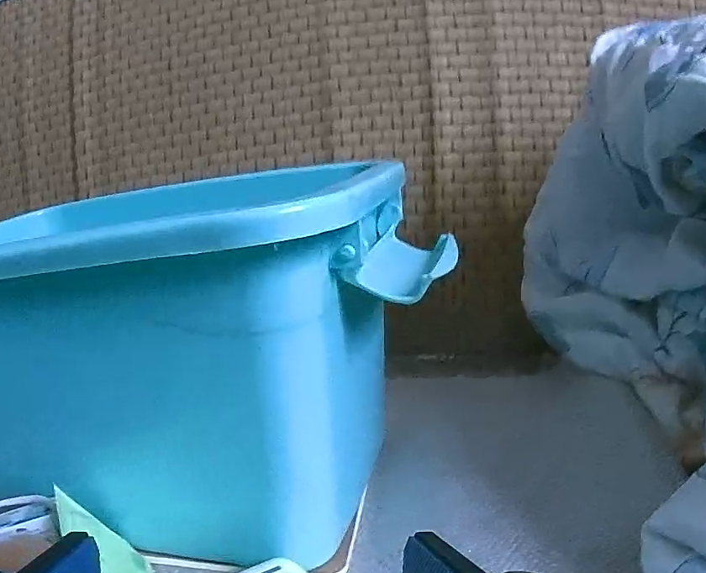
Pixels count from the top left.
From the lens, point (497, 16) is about 18.9 in away.
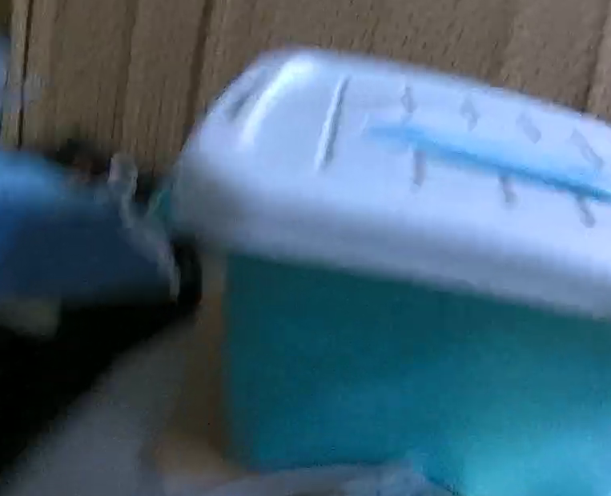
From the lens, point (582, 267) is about 7.0 in away.
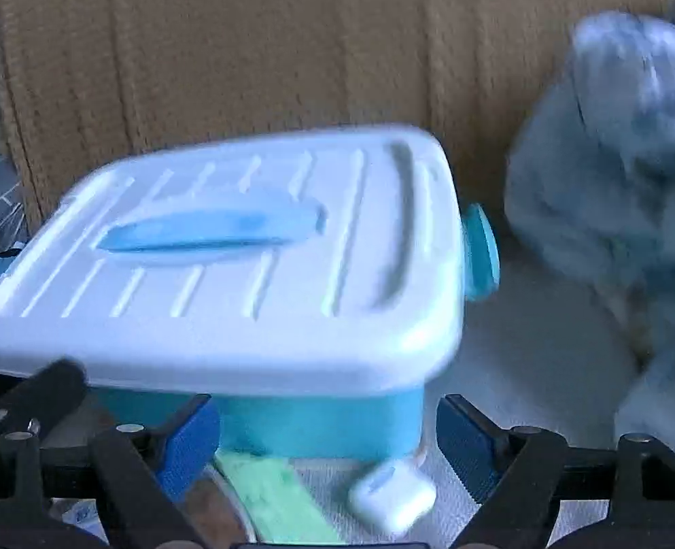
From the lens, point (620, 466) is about 2.9 in away.
